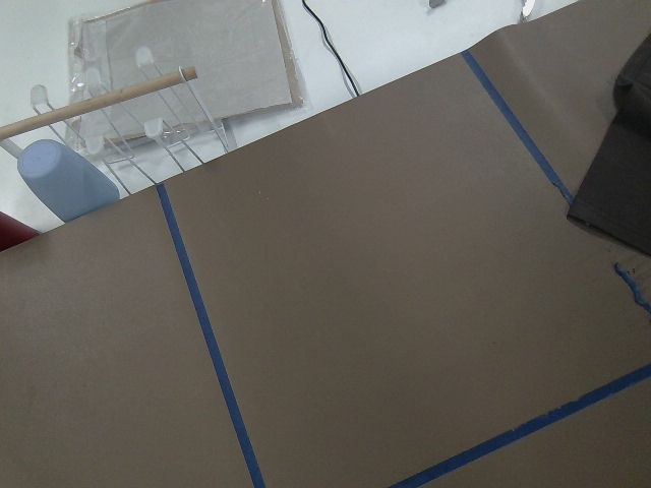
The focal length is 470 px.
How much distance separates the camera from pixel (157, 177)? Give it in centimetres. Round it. I'd estimate 66 centimeters.
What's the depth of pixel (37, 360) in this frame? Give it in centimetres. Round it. It's 51 centimeters away.
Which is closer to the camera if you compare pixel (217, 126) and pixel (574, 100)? The nearer one is pixel (574, 100).
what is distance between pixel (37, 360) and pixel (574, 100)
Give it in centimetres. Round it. The distance is about 66 centimeters.
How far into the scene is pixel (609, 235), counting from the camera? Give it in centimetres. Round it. Maybe 48 centimeters.
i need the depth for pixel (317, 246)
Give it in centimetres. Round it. It's 51 centimeters away.
